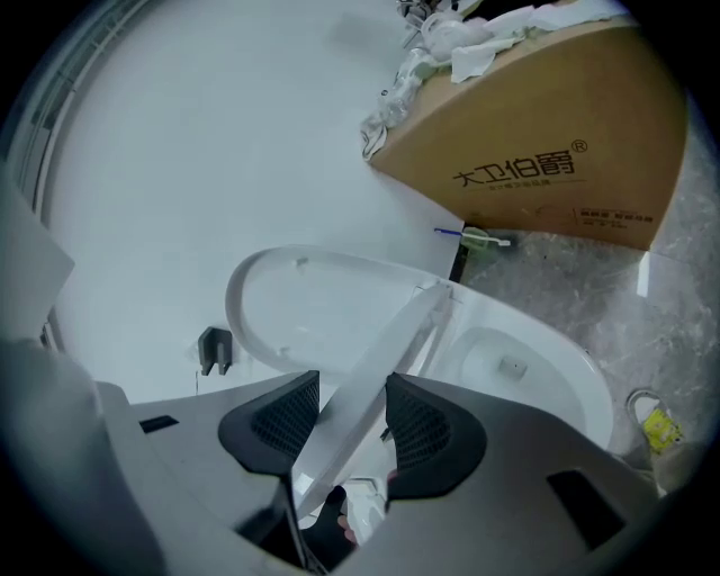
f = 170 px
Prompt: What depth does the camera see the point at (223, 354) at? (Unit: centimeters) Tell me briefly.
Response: From where the picture was taken, the point at (223, 354) is about 48.1 centimetres away.

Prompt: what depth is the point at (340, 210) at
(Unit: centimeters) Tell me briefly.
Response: The estimated depth of the point at (340, 210) from the camera is 55.4 centimetres.

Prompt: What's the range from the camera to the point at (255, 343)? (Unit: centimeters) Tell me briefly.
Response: Measured from the camera, the point at (255, 343) is 41.6 centimetres away.

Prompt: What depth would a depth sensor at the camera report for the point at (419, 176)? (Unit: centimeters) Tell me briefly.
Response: In camera coordinates, the point at (419, 176) has a depth of 49.9 centimetres.

